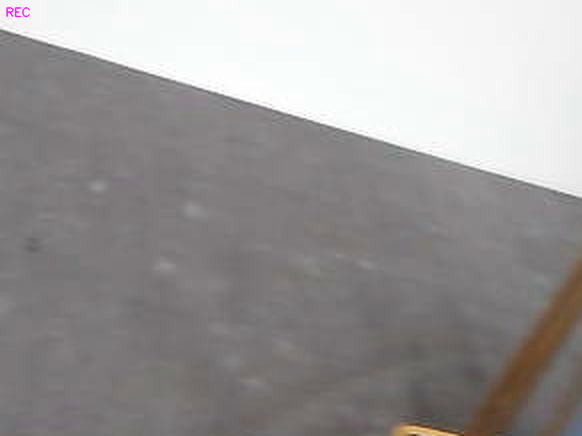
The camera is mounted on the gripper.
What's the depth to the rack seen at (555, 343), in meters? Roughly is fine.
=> Somewhere near 0.38 m.
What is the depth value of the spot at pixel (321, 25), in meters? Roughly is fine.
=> Approximately 0.75 m.
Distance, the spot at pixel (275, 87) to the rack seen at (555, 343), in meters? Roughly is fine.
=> About 0.45 m.
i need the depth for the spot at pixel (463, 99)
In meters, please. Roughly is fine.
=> It's roughly 0.80 m from the lens.
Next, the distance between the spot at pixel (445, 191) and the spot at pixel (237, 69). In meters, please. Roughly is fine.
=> Somewhere around 0.20 m.
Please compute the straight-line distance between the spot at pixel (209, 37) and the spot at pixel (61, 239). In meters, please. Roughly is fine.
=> I'd say 0.29 m.
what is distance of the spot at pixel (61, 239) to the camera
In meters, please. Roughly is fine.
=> I'd say 0.52 m.
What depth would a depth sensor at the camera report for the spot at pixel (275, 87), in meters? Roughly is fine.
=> 0.77 m from the camera.
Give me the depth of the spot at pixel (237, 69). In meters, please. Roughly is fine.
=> Maybe 0.76 m.
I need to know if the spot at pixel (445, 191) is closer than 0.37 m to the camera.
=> no
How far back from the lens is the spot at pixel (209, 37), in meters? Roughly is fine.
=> It's roughly 0.74 m from the lens.
